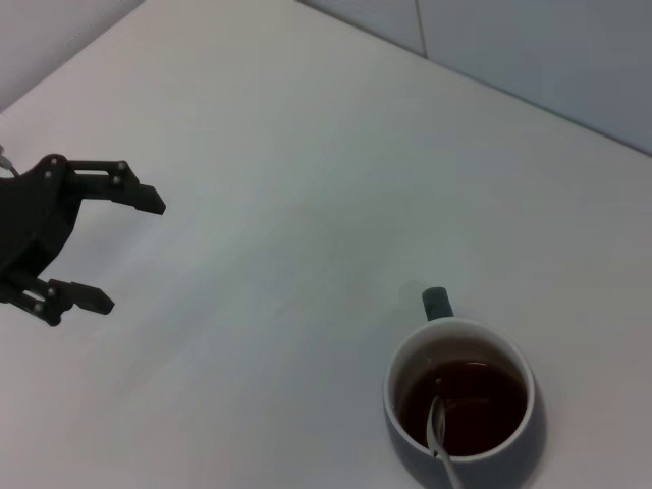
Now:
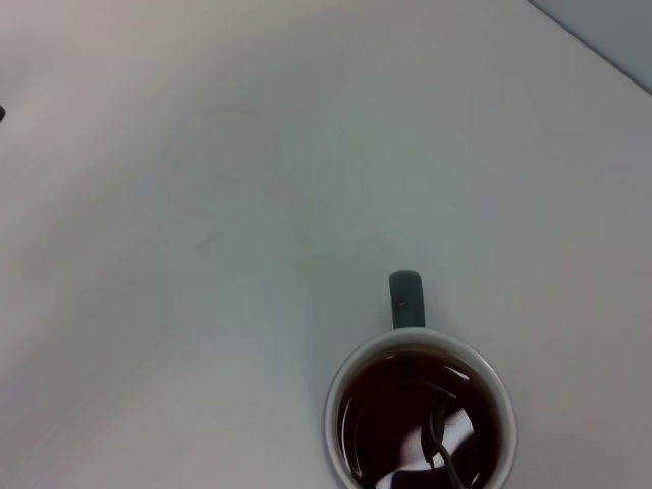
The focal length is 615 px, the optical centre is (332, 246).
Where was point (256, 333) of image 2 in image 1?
[330, 371]
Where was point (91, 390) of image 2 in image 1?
[204, 434]
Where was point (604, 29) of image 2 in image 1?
[573, 102]
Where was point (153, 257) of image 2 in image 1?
[244, 326]
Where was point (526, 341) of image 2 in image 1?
[554, 346]
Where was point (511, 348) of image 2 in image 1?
[543, 353]
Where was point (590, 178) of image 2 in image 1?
[585, 213]
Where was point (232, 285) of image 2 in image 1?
[308, 338]
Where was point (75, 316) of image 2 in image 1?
[188, 379]
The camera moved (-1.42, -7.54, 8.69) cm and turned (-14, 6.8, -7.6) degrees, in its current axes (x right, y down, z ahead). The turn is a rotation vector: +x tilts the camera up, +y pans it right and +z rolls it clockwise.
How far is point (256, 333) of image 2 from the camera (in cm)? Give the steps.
Same point in image 1: (330, 371)
Lens distortion: small
With the camera's turn undone = (330, 371) rotated by (14, -6.8, 7.6) degrees = (251, 214)
Disparity in y = 214 - 333 = -119 px
Pixels from centre = 214 - 246 = -32 px
Depth = (focal length * move down - pixels from centre * move ahead) / disparity = (615 * (-7.54) - (-32) * 8.69) / (-119) = (-4637.1 - (-278.08)) / (-119) = -4359.02 / (-119) = 36.6 cm
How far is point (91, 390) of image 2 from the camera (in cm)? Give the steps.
Same point in image 1: (204, 434)
Lens distortion: small
With the camera's turn undone = (204, 434) rotated by (14, -6.8, 7.6) degrees = (118, 259)
Disparity in y = 259 - 390 = -131 px
Pixels from centre = 259 - 246 = 13 px
Depth = (focal length * move down - pixels from centre * move ahead) / disparity = (615 * (-7.54) - 13 * 8.69) / (-131) = (-4637.1 - 112.97) / (-131) = -4750.07 / (-131) = 36.3 cm
